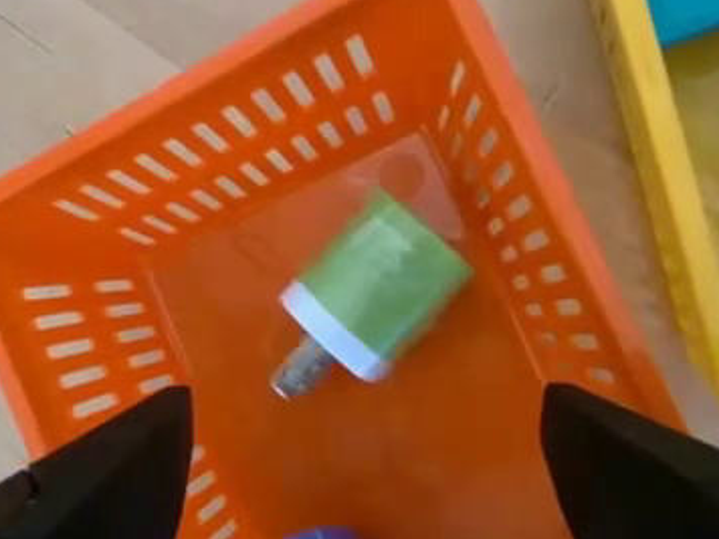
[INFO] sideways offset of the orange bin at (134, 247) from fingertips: left: 6 cm
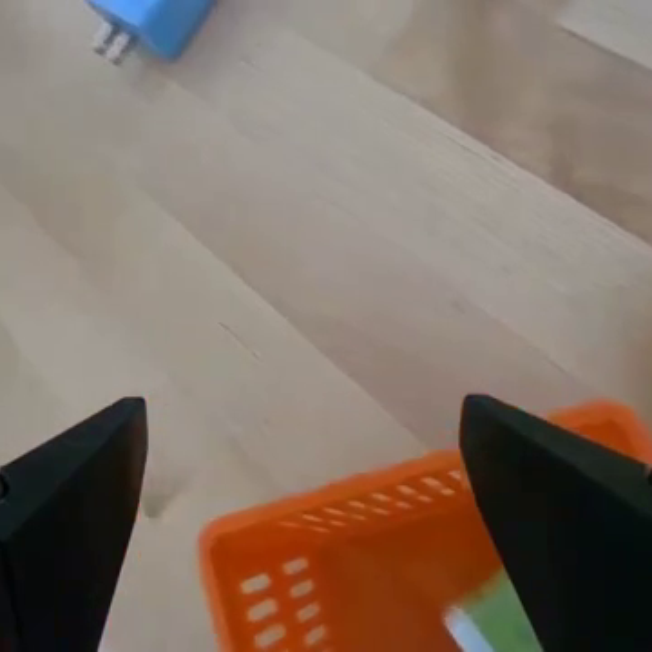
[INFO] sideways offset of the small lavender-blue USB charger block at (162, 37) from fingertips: left: 5 cm
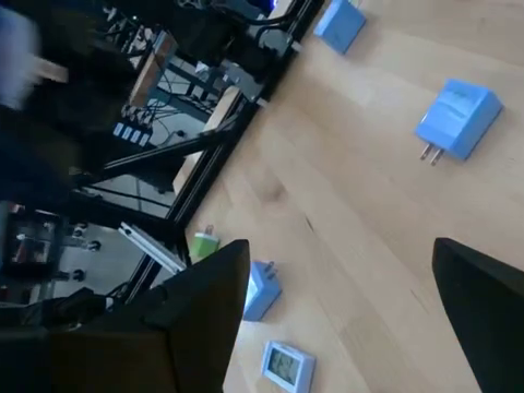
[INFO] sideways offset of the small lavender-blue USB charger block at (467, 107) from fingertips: right: 11 cm
